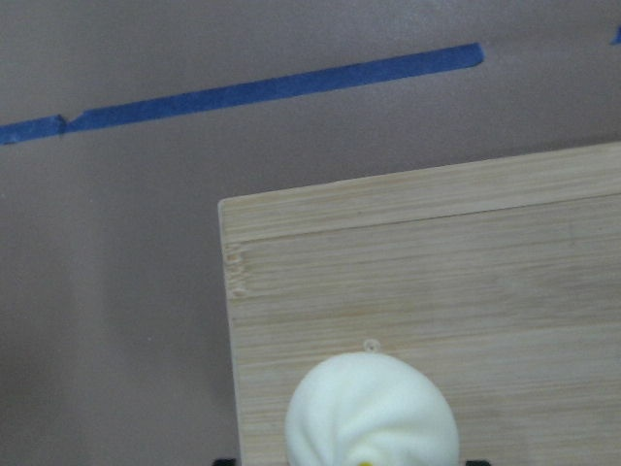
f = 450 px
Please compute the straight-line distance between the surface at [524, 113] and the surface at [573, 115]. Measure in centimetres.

about 1.9 cm

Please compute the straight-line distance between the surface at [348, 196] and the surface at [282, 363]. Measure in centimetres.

about 7.2 cm

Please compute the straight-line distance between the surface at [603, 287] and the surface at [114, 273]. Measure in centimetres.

about 20.3 cm

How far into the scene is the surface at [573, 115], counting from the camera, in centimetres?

about 18.4 cm

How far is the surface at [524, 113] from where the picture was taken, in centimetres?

about 18.8 cm

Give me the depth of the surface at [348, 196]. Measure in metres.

about 0.180 m

